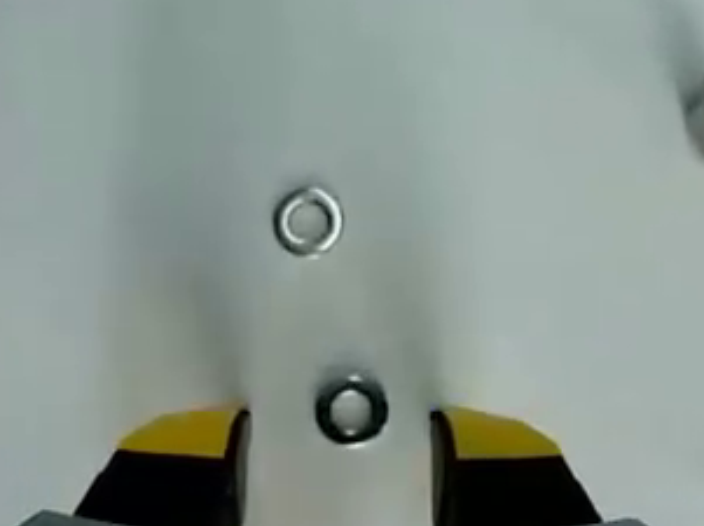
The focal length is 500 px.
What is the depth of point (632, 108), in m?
0.14
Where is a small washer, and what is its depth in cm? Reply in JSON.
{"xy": [312, 197], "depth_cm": 13.5}
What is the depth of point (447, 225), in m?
0.13
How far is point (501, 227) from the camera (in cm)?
13.1
